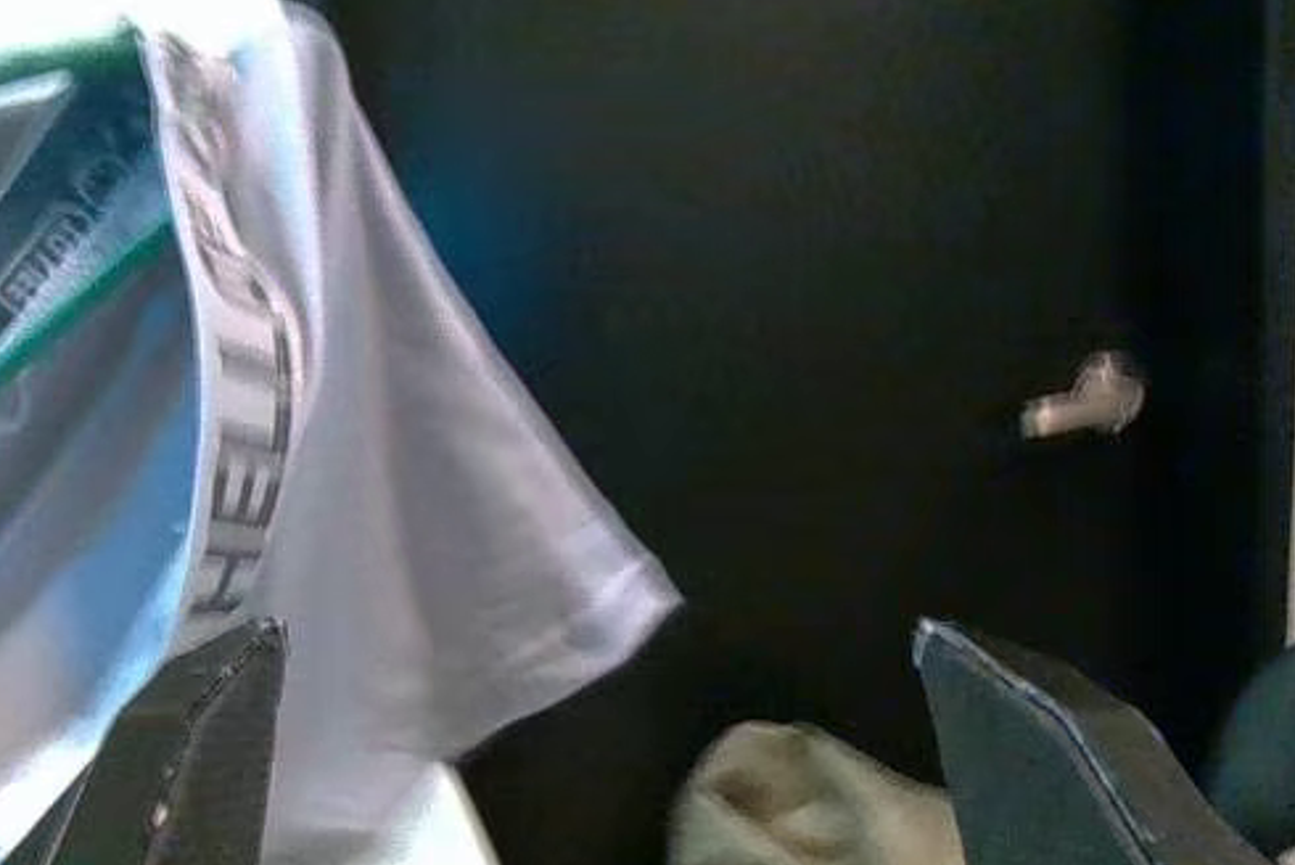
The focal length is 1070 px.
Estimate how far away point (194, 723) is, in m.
0.086
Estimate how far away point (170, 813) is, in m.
0.078
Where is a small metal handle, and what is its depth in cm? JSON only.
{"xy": [1076, 400], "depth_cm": 100.9}
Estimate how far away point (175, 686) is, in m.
0.092
